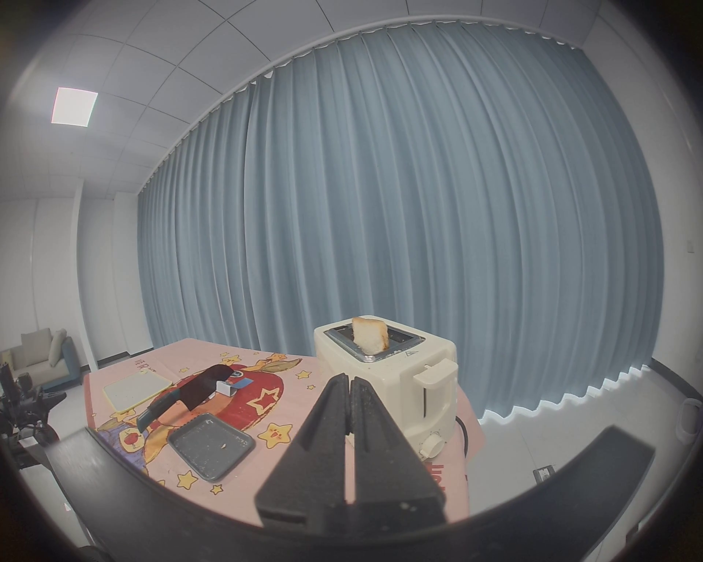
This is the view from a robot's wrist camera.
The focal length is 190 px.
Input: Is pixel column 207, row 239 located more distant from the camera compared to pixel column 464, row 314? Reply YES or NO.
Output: YES
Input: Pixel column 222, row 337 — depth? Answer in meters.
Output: about 1.445 metres
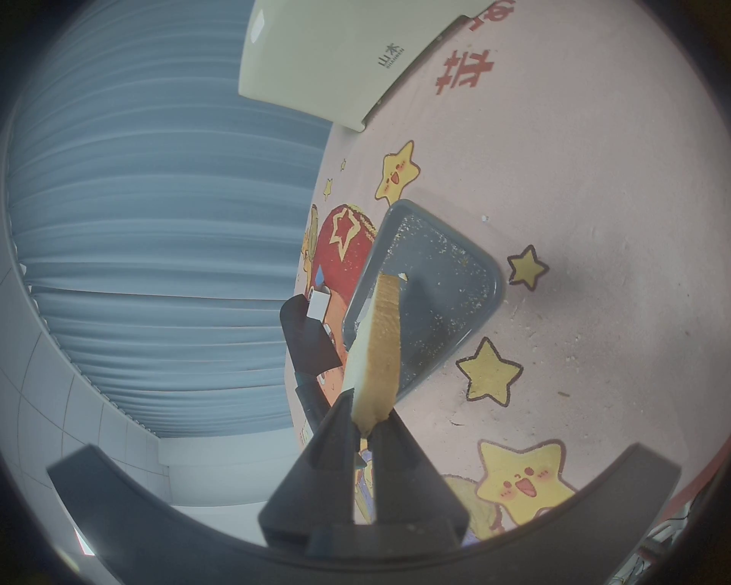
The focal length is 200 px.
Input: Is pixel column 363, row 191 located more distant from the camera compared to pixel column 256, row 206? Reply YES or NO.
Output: NO
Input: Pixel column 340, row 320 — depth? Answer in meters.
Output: about 0.256 metres
